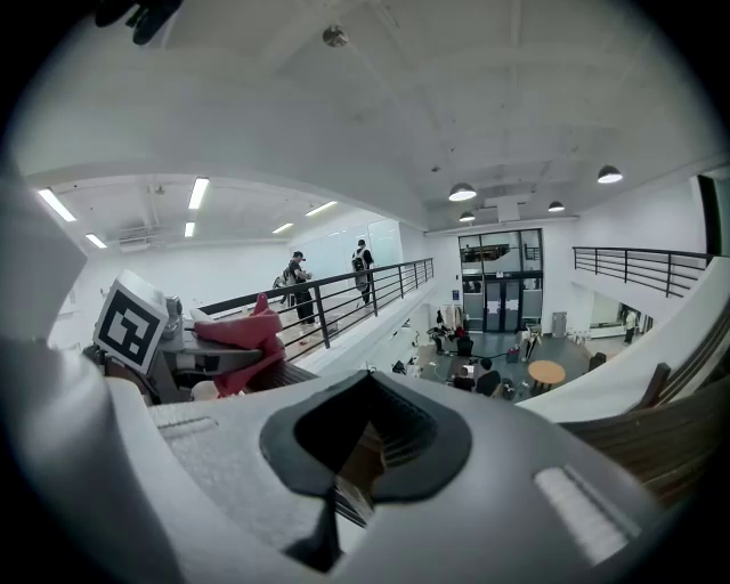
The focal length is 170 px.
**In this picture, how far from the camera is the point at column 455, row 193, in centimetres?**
Around 268.6 cm

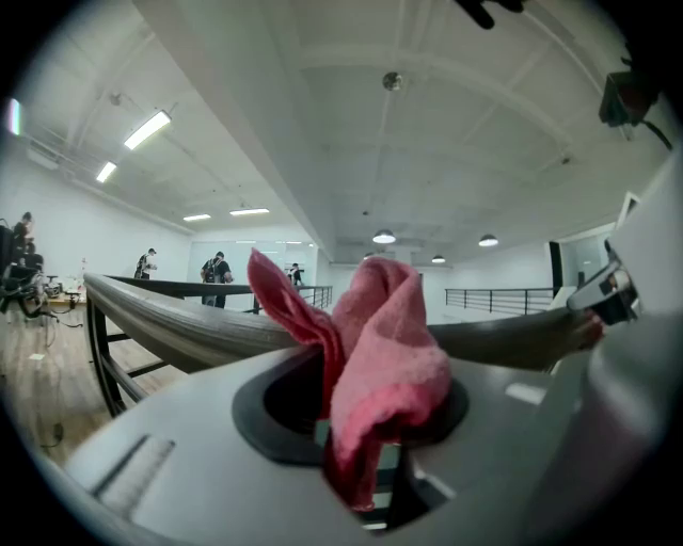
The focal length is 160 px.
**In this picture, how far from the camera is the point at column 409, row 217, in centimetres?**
Around 521.2 cm

